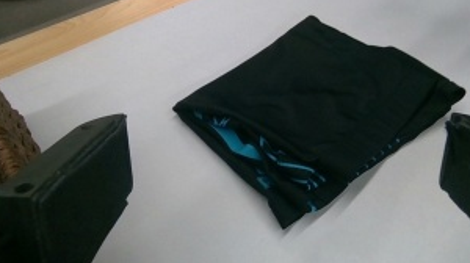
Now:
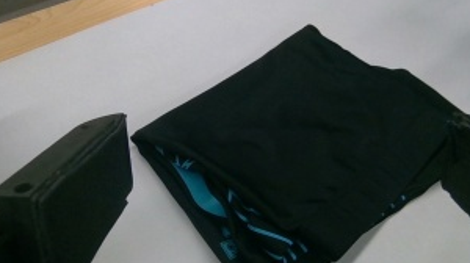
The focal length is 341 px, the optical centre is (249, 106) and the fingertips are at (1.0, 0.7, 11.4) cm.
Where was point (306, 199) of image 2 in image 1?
[321, 141]
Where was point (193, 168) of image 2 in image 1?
[229, 124]
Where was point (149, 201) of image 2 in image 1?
[192, 155]
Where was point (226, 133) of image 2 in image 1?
[252, 99]
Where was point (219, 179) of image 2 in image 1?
[253, 129]
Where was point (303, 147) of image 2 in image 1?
[315, 106]
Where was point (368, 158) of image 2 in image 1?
[368, 111]
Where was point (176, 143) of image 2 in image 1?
[214, 106]
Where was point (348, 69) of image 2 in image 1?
[346, 48]
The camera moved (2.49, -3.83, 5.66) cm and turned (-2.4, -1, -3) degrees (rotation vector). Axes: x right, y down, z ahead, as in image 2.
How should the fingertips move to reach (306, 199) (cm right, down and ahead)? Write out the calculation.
Match in image 1: (321, 141)
Lens distortion: small
Corrected for the turn = (321, 141) rotated by (2.4, 1, 3) degrees = (325, 131)
Shift in y = 131 − 199 = -68 px
Pixels from centre = 131 − 106 = 25 px
Depth = (focal length × move down − pixels from centre × move ahead) / shift = (341 × (-3.83) − 25 × 5.66) / (-68) = (-1306.03 − 141.5) / (-68) = -1447.53 / (-68) = 21.3 cm
Right of the camera = (x − centre x) × depth / focal length = (306 − 249) × 21.3 / 341 = 3.6 cm
Down from the camera = (y − centre y) × depth / focal length = (199 − 106) × 21.3 / 341 = 5.8 cm
Offset = (right, down, depth) − fingertips = (3.6, 5.8, 21.3) − (1.0, 0.7, 11.4) = (2.6, 5.1, 9.9) cm
If I closed now, would that point be between the fingertips? no
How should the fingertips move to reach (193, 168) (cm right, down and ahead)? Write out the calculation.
Match in image 1: (229, 124)
Lens distortion: small
Corrected for the turn = (229, 124) rotated by (2.4, 1, 3) degrees = (234, 109)
Shift in y = 109 − 168 = -59 px
Pixels from centre = 109 − 106 = 3 px
Depth = (focal length × move down − pixels from centre × move ahead) / shift = (341 × (-3.83) − 3 × 5.66) / (-59) = (-1306.03 − 16.98) / (-59) = -1323.01 / (-59) = 22.4 cm
Right of the camera = (x − centre x) × depth / focal length = (193 − 249) × 22.4 / 341 = -3.7 cm
Down from the camera = (y − centre y) × depth / focal length = (168 − 106) × 22.4 / 341 = 4.1 cm
Offset = (right, down, depth) − fingertips = (-3.7, 4.1, 22.4) − (1.0, 0.7, 11.4) = (-4.7, 3.4, 11.0) cm
If I closed now, would that point be between the fingertips? no
